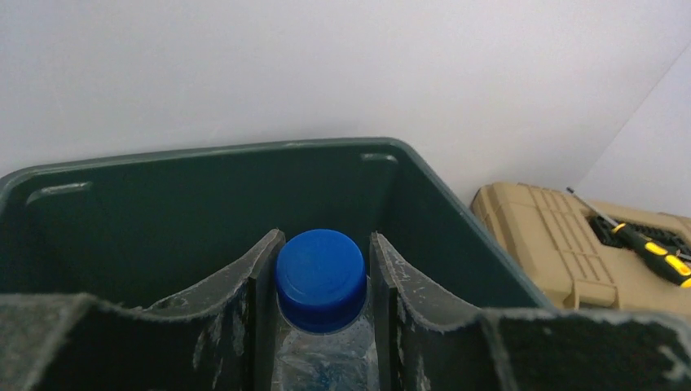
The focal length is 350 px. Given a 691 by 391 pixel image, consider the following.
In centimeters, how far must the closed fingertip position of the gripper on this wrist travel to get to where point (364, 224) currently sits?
23.8

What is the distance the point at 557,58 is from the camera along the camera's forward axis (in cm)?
45.3

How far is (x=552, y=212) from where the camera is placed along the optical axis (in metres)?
0.522

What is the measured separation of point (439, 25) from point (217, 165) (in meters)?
0.244

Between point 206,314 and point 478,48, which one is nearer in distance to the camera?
point 206,314

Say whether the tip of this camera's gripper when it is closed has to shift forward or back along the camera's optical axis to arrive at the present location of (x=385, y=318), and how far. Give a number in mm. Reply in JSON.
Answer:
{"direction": "back", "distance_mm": 59}

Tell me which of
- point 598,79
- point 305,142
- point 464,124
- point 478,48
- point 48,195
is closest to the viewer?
point 48,195

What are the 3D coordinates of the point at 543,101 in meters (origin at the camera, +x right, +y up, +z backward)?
(0.286, 0.138, -0.500)

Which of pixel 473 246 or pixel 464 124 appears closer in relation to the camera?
pixel 473 246

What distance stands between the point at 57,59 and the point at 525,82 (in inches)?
18.98

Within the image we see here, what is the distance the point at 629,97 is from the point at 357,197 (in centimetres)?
58.1

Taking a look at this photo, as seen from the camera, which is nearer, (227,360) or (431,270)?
(227,360)

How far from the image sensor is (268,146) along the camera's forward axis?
292 mm

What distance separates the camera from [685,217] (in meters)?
0.578

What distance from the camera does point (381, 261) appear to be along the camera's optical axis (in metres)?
0.108

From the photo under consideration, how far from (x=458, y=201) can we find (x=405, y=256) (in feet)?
0.274

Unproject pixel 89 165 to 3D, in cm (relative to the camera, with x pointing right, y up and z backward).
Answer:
(-17.5, 2.2, -23.9)

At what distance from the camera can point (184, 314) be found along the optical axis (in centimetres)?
6.1

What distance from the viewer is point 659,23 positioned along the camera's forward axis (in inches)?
19.98

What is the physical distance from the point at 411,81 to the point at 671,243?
483 mm

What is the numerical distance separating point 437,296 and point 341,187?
0.268 meters

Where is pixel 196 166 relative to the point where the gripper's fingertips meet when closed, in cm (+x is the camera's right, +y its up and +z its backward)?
(-10.7, 4.1, -12.0)

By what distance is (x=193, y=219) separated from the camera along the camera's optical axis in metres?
0.294

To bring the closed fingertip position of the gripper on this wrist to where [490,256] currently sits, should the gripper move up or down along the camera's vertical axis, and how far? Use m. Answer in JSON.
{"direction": "down", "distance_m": 0.025}

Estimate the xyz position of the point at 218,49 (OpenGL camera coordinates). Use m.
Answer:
(-0.092, 0.109, -0.256)

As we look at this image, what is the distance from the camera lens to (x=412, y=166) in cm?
32.5

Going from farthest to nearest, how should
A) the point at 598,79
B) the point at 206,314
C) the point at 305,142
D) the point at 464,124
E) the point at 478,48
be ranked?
the point at 598,79
the point at 464,124
the point at 478,48
the point at 305,142
the point at 206,314
